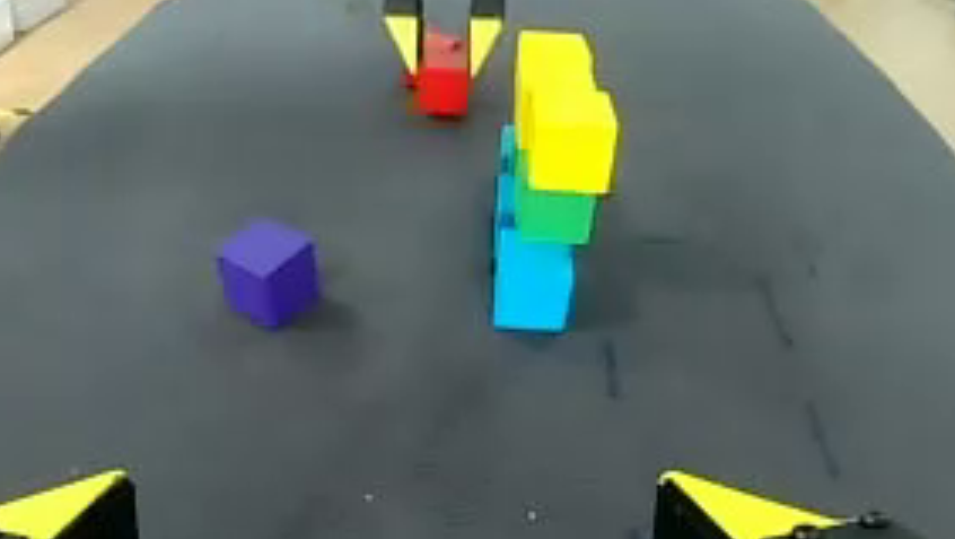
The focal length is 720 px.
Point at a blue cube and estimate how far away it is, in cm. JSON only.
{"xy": [529, 300], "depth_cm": 28.7}
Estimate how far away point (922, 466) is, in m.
0.222
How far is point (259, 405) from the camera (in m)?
0.261
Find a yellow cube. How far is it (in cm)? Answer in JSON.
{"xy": [570, 140], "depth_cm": 25.6}
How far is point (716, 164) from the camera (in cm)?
40.1
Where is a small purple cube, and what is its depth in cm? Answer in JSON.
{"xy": [269, 259], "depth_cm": 28.4}
